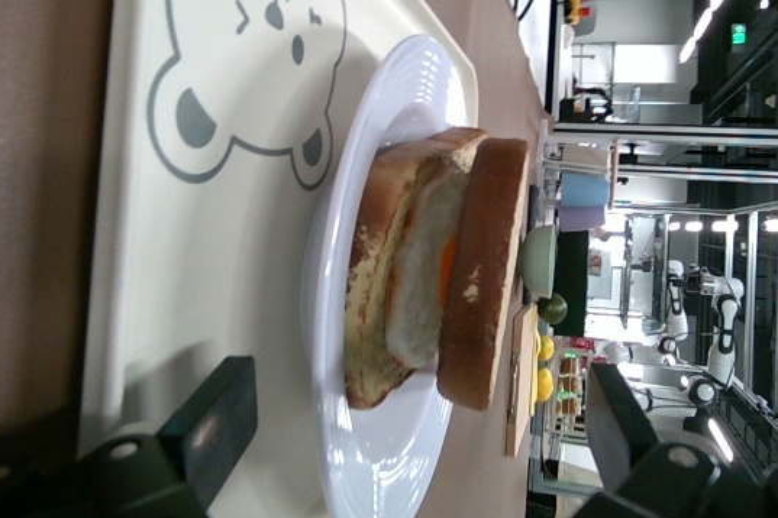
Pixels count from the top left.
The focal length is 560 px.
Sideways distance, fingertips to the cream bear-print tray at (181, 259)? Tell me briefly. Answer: 6.5cm left, more or less.
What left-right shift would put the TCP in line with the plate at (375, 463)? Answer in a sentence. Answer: It's 2.5cm left.
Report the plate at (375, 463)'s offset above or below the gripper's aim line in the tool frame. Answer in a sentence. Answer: You'd move 6.3cm down.
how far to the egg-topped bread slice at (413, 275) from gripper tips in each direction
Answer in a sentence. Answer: Head 0.6cm left, 2.5cm up and 3.9cm forward.
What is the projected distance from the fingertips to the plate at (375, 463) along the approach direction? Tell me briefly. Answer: 6.6cm in the pointing direction.
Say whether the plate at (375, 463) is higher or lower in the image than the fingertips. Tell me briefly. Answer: In the image, the plate at (375, 463) appears lower than the fingertips.
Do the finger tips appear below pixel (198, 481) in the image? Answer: No.
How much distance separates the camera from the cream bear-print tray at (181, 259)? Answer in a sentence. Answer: I'd say 15.1cm.
